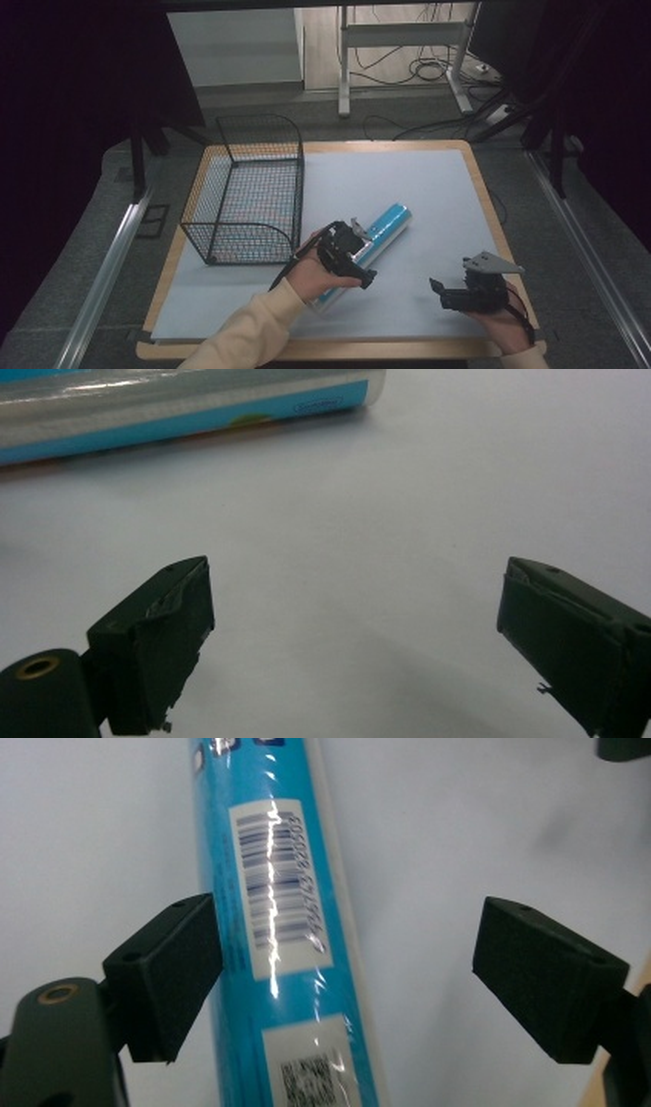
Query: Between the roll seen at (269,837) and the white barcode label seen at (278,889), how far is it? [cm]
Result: 1.8 centimetres
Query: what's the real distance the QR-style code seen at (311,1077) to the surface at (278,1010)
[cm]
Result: 2.1 centimetres
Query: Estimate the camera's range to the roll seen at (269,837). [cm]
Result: 11.1 centimetres
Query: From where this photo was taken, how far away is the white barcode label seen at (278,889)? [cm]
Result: 10.7 centimetres
